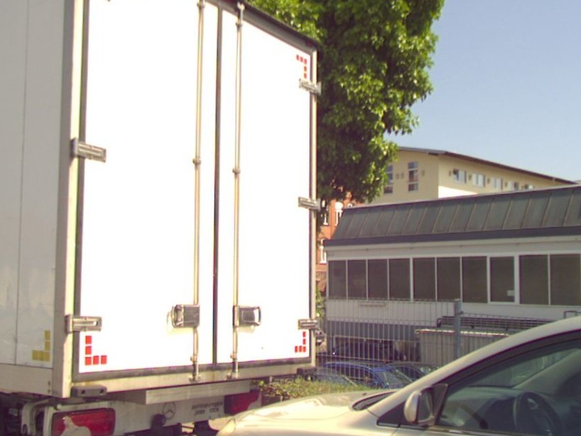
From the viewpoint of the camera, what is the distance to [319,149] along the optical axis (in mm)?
5486

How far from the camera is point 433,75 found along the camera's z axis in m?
8.42

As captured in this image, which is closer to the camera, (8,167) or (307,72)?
(8,167)

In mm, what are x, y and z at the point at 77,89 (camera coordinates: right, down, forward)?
(-1101, -648, 3574)

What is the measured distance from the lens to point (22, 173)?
3.78 m

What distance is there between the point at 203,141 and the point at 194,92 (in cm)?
30

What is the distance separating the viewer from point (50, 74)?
146 inches

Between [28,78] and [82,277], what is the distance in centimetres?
114

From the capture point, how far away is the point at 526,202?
30.7 meters

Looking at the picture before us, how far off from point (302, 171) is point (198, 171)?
1149mm

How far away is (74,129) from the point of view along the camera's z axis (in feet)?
11.7

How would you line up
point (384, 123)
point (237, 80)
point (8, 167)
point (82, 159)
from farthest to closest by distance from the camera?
1. point (384, 123)
2. point (237, 80)
3. point (8, 167)
4. point (82, 159)

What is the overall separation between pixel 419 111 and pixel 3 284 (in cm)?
554

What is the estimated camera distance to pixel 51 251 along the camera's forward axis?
140 inches

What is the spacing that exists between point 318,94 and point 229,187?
1.36 m

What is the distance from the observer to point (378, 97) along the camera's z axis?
25.0 feet

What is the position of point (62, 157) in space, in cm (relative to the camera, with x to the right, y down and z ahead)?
(-119, -31, 359)

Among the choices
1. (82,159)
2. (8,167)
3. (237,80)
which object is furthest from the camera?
(237,80)

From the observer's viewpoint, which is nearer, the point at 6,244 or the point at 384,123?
the point at 6,244

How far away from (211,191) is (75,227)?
3.69ft

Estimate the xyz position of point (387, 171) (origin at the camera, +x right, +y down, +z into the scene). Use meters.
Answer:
(1.10, -0.53, 8.41)

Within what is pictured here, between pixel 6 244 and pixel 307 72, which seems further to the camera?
pixel 307 72

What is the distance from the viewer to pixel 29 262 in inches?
143
